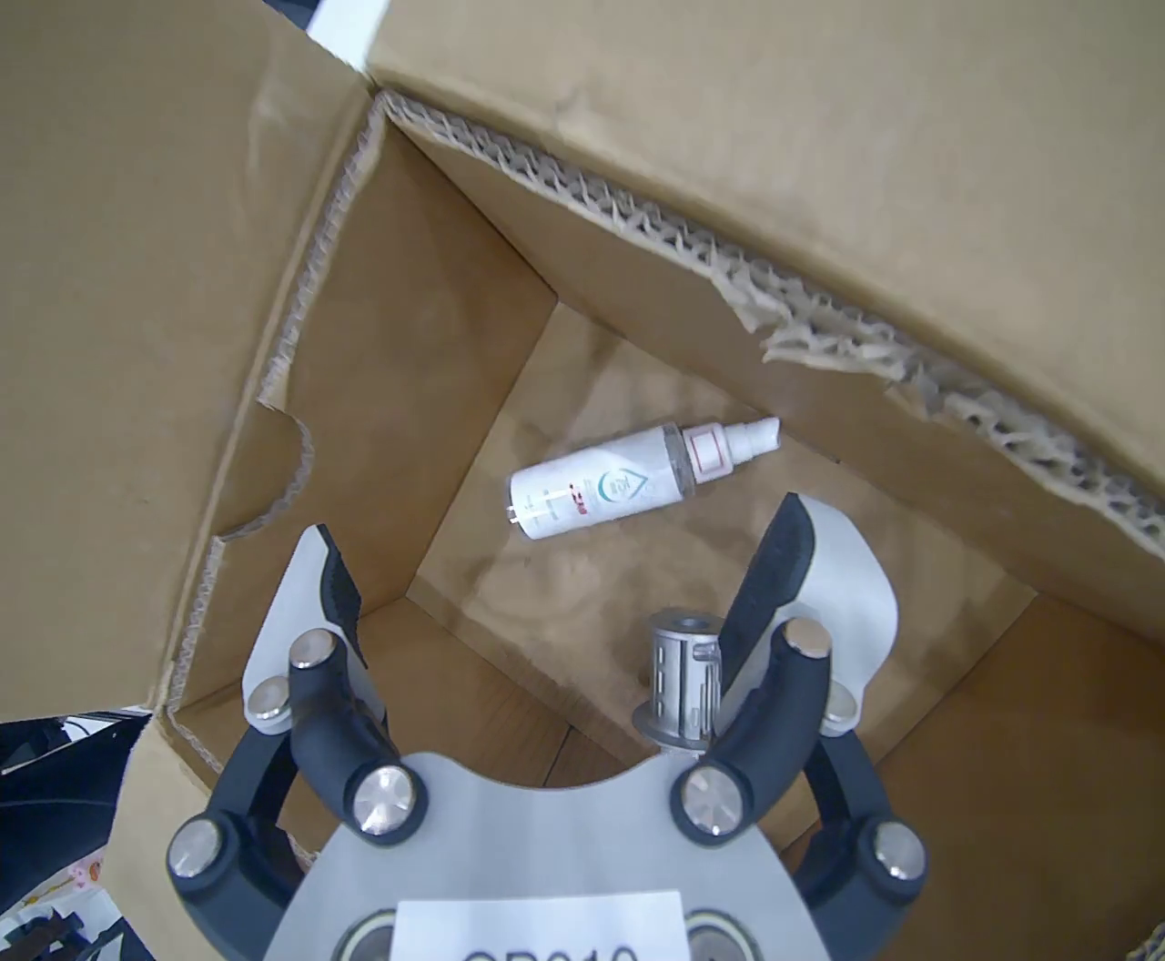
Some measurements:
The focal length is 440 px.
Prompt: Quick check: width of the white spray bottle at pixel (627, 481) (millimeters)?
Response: Around 38 millimeters.

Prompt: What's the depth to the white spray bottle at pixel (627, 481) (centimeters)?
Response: Around 21.1 centimeters.

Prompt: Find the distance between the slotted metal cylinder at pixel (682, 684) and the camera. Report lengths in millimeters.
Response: Around 207 millimeters.

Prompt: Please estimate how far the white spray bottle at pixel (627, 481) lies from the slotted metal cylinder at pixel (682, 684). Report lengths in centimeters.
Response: Around 9.9 centimeters.

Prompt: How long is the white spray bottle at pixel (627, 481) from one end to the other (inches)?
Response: Around 5.5 inches.

